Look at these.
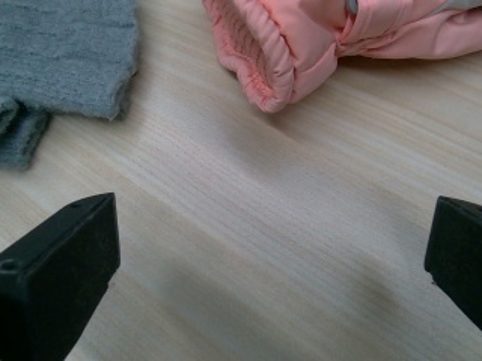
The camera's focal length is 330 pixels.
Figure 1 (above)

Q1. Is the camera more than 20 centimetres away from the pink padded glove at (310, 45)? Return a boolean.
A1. false

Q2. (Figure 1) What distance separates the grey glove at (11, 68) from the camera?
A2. around 14 centimetres

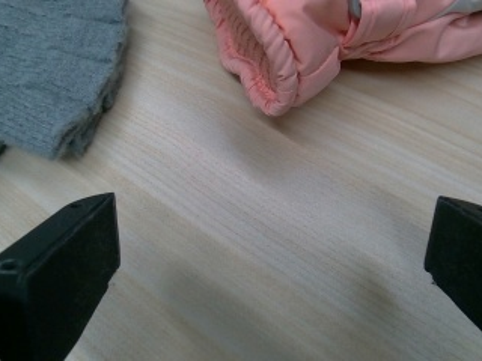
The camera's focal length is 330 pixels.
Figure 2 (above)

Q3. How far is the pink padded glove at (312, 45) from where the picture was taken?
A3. around 11 centimetres

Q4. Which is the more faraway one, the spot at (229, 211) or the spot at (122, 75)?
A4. the spot at (122, 75)

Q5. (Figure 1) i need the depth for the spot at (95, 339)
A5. around 10 centimetres

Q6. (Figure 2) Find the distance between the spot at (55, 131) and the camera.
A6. around 12 centimetres

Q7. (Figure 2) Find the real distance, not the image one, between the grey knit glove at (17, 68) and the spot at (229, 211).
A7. around 11 centimetres

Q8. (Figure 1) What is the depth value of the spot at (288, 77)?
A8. around 10 centimetres

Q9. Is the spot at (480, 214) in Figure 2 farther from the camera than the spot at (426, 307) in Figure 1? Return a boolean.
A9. false

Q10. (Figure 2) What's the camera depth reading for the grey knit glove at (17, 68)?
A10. around 14 centimetres

